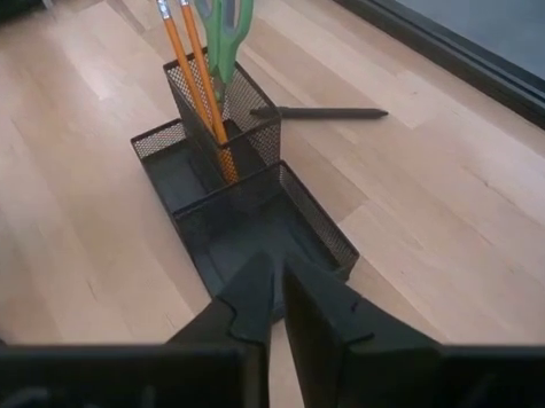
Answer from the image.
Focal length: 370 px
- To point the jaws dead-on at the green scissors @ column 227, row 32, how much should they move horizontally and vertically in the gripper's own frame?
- Left 2.7 cm, then up 8.2 cm
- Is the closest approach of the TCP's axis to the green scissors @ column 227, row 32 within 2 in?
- No
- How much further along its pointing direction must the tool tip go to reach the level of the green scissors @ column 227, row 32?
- 23.6 cm
